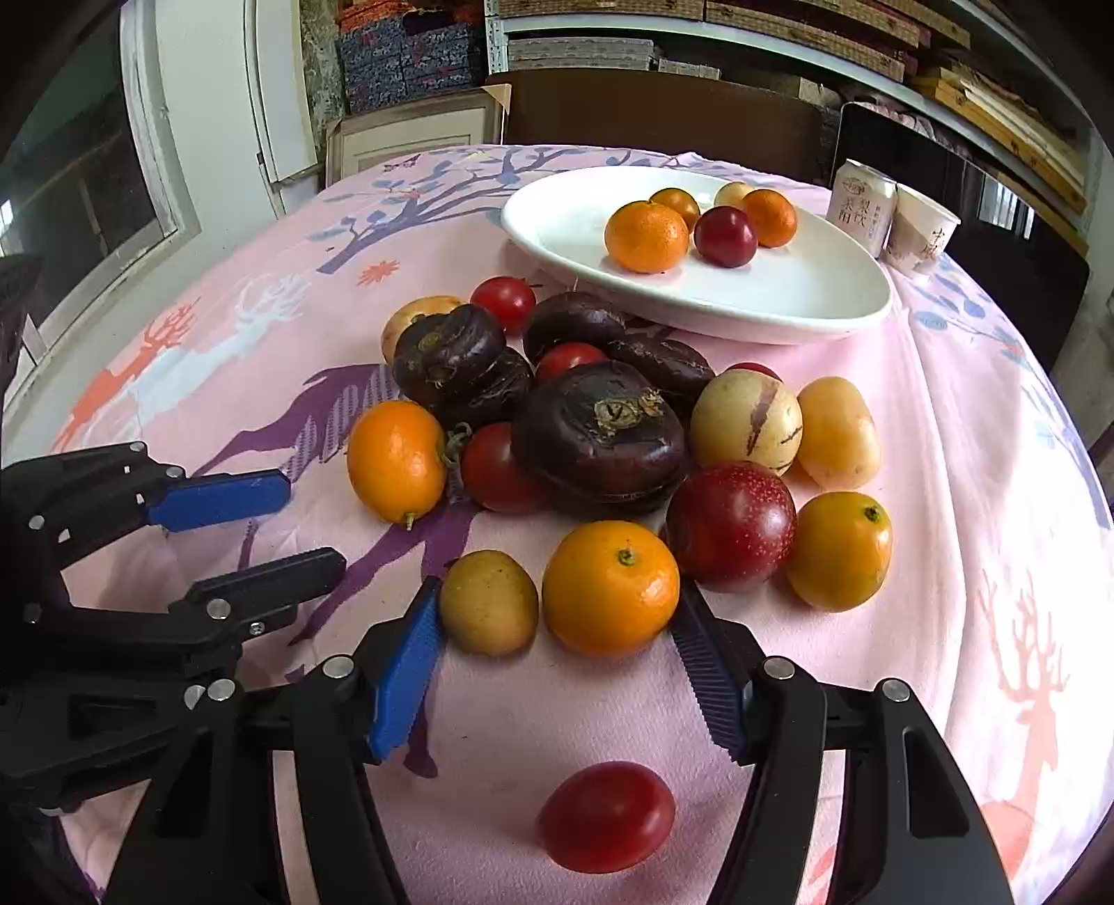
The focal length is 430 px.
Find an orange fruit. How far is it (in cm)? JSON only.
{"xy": [613, 579], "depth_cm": 9.4}
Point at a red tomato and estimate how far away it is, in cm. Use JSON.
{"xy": [613, 812], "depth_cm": 7.0}
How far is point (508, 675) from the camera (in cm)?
11.1
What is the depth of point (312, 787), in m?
0.041
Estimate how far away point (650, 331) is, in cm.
20.1
